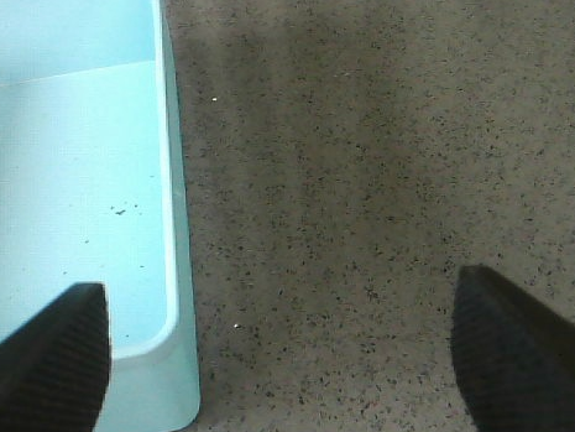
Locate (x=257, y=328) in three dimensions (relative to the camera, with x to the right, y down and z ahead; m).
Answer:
(-0.016, 0.062, 0.343)

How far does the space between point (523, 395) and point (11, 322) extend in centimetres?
33.0

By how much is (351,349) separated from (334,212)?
9.2 centimetres

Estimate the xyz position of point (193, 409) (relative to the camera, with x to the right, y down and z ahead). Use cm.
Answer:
(-4.5, 9.2, 30.4)

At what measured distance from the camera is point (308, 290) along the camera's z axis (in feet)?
1.164

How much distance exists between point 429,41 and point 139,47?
236 millimetres

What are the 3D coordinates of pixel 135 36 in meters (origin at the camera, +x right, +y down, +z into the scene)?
(-0.121, -0.143, 0.476)

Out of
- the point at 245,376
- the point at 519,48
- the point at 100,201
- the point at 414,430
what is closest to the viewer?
the point at 414,430

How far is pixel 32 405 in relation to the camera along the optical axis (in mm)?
83

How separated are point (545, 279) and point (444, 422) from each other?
10.2 centimetres

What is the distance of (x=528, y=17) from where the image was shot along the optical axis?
488mm

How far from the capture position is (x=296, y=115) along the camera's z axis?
44.4 centimetres

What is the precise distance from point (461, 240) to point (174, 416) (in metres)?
0.188

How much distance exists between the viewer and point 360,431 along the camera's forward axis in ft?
1.003

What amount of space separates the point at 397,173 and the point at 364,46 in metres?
0.141

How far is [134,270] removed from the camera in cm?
36.9

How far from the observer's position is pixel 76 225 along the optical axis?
39.4 cm

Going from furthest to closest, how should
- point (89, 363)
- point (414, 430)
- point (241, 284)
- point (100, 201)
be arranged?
point (100, 201) → point (241, 284) → point (414, 430) → point (89, 363)

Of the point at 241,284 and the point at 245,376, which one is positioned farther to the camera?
the point at 241,284

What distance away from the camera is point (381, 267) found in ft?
1.176

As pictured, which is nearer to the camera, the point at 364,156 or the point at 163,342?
the point at 163,342

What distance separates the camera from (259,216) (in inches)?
15.35

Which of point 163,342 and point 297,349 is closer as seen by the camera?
point 163,342
